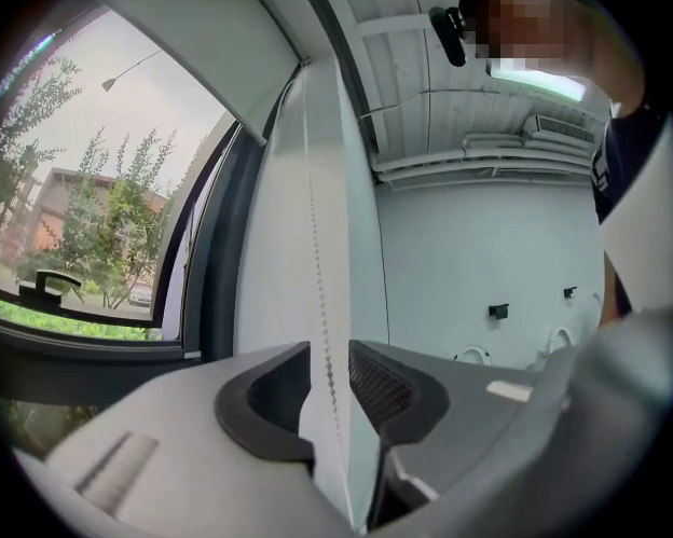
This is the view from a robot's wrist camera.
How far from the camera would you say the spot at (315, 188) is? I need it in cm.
about 26.3 cm
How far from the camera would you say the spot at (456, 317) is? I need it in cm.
about 124.9 cm
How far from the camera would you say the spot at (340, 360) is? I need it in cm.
about 18.9 cm
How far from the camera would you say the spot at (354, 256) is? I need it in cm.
about 23.0 cm
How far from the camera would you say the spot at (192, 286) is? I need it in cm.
about 23.0 cm
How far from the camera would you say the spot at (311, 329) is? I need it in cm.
about 21.2 cm
